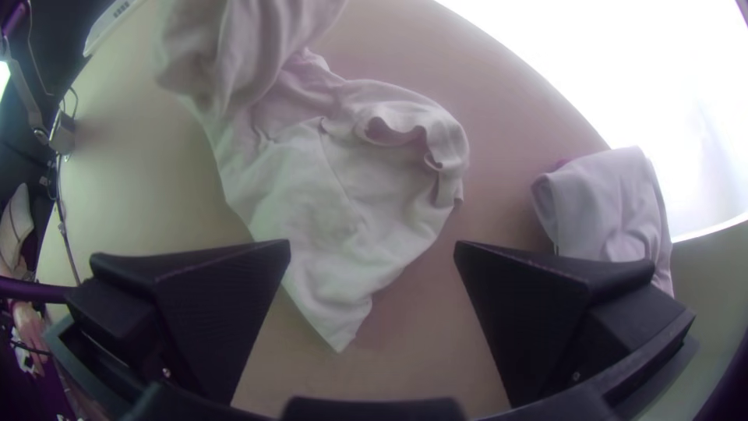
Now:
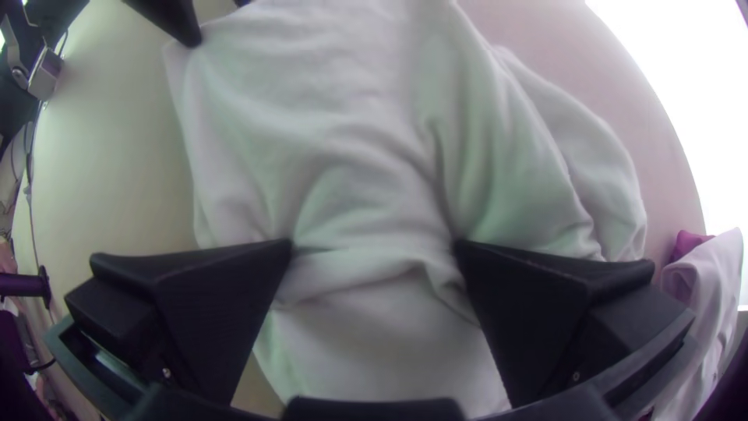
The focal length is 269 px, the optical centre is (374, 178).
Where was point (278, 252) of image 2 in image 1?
on the gripper
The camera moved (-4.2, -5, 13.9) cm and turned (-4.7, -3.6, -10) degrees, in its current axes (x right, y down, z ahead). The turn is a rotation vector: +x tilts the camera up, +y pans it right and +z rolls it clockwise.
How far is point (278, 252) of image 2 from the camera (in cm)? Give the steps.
Match in image 1: it moves with the camera, so can't triangulate
Estimated depth ~ 9.1 cm
